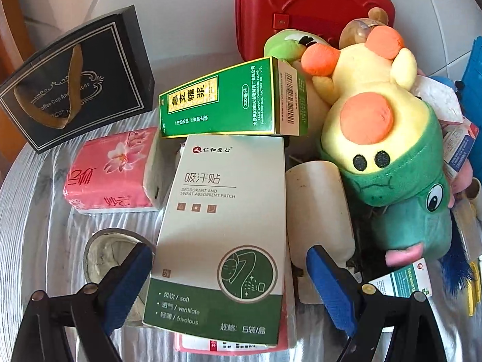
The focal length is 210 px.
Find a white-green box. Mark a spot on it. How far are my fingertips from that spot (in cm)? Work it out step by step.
Where the fingertips would meet: at (227, 244), depth ≈ 13.1 cm
White-green box: at (221, 240), depth ≈ 11.5 cm
Forward = object depth - fingertip depth = 11.5 - 13.1 = -1.6 cm
Right of the fingertips ≈ -0.3 cm
Down from the fingertips ≈ -0.7 cm
Straight-line distance = √(forward² + right² + down²) = √((-1.6)² + (-0.3)² + (-0.7)²) = 1.8 cm
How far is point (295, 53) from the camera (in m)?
0.176
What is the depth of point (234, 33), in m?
0.396
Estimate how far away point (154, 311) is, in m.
0.096
